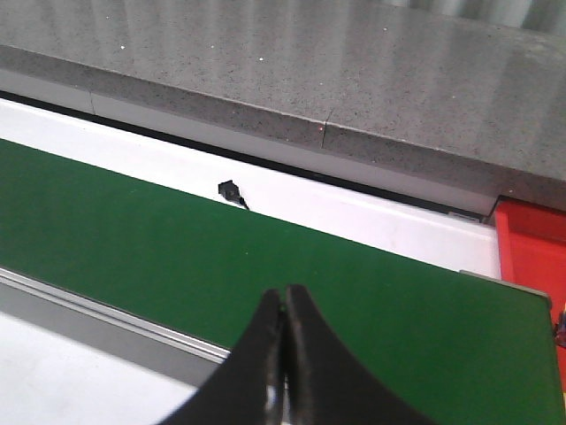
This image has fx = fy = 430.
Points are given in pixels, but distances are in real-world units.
[INFO] the spot at pixel x=41, y=163 distance from the spot at pixel x=536, y=70: 77.0 cm
[INFO] the spot at pixel x=41, y=163 depth (from camera): 46.9 cm
[INFO] depth order the spot at pixel x=438, y=219 vs the spot at pixel x=536, y=70 - farther: the spot at pixel x=536, y=70
[INFO] the spot at pixel x=305, y=349 depth value: 8.2 cm
[INFO] the spot at pixel x=198, y=394 or the spot at pixel x=201, y=267 in front: the spot at pixel x=198, y=394
